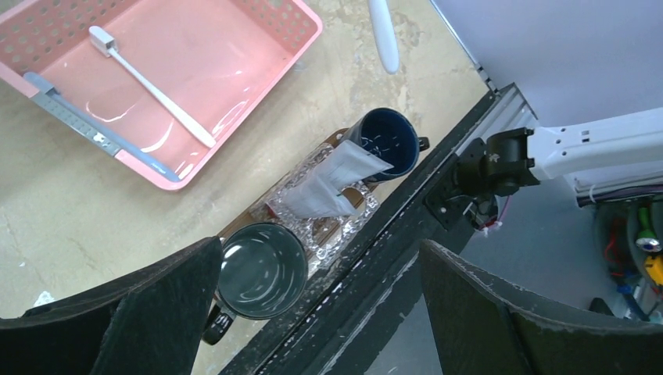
[INFO] L/R of the slim white toothbrush @ (102, 39) w.r.t. gripper: left
[INFO] tool tip to the pink basket @ (215, 48): 40.9cm
[INFO] remaining fingertip advance to the slim white toothbrush @ (102, 39): 29.9cm
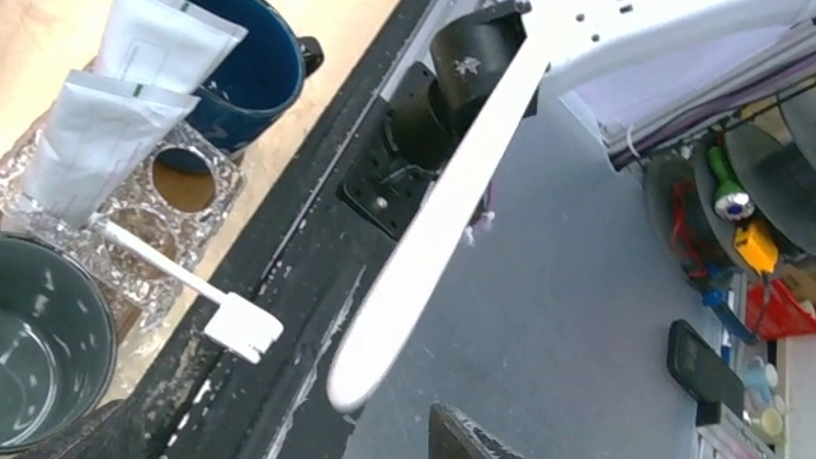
[INFO] L/R of the blue mug @ (252, 88) w.r.t. gripper: left
[INFO] remaining fingertip advance to the blue mug @ (252, 88): 31.3cm
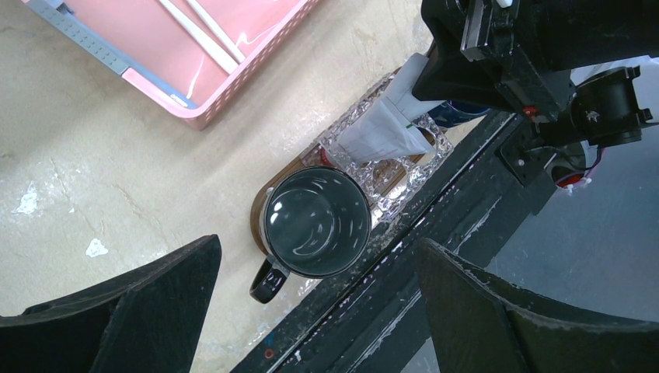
[INFO] L/R of the pink basket @ (134, 26) w.r.t. gripper: left
[INFO] remaining fingertip advance to the pink basket @ (134, 26): 27.3cm
